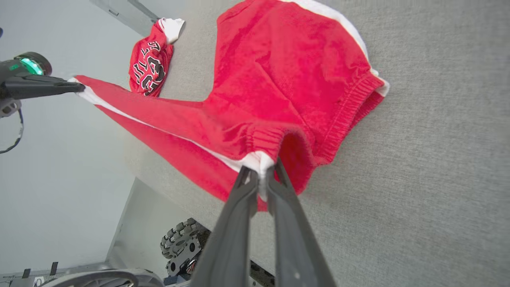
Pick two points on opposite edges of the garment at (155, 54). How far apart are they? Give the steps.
Real span ≈ 9.1 cm
Edge pixels: (133, 48), (170, 59)
Span in the image = √((170 - 133)² + (59 - 48)²) = 39 px
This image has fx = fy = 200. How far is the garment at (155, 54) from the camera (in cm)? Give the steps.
Depth = focal length · real span / span in the image = 200 · 9.1 / 39 = 46.7 cm
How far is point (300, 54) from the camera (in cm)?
22.1
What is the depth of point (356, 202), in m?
0.174
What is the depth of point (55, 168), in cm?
80.9
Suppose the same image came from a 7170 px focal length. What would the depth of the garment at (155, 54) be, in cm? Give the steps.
Depth = focal length · real span / span in the image = 7170 · 9.1 / 39 = 1673.0 cm
